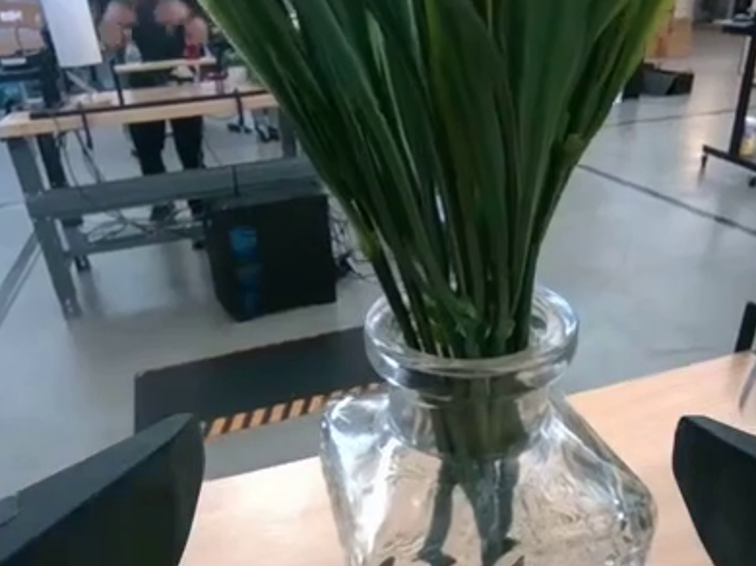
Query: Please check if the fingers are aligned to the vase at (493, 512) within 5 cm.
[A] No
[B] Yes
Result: B
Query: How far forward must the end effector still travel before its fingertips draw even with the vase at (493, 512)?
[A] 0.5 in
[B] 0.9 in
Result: A
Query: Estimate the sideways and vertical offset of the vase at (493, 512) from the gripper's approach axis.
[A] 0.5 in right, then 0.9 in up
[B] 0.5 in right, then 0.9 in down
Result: B
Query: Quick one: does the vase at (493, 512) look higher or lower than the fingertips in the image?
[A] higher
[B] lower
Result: B
